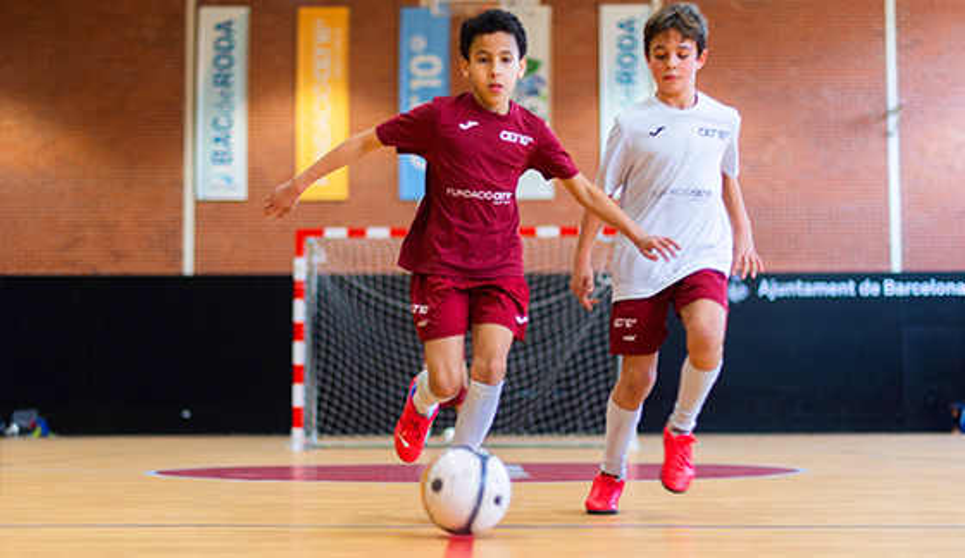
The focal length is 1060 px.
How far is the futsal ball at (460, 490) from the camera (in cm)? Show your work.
Edges: (420, 490), (512, 490)
Real size ≈ 26.2 cm
Size in pixels = 512 - 420 = 92 px
Distance = focal length * real size / size in pixels = 1060 * 26.2 / 92 = 301.9 cm
